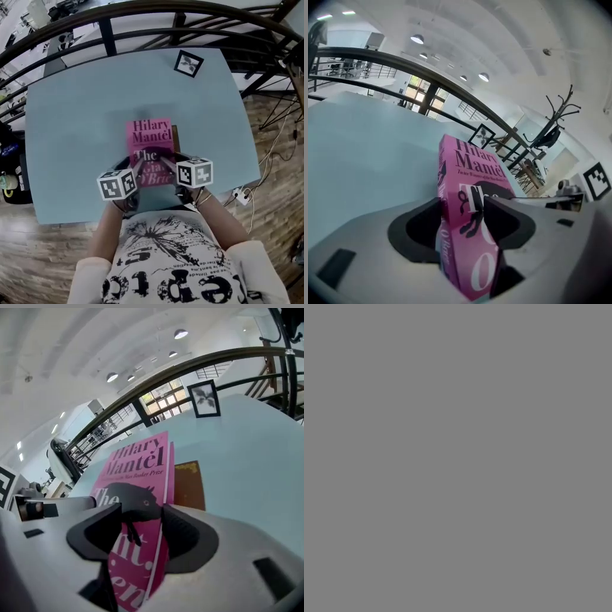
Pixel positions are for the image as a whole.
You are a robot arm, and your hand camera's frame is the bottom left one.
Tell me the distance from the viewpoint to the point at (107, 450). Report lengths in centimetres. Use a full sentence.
Measured from the camera, the point at (107, 450) is 72.3 centimetres away.

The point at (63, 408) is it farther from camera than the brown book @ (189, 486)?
Yes.

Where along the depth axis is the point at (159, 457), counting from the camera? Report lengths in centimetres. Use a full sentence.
The estimated depth of the point at (159, 457) from the camera is 12.8 centimetres.

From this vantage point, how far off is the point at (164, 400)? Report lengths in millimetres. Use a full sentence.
Seen from the camera, the point at (164, 400) lies at a depth of 6530 millimetres.

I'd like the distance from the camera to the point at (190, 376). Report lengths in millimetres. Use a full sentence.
In camera coordinates, the point at (190, 376) has a depth of 4701 millimetres.

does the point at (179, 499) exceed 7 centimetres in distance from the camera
Yes.

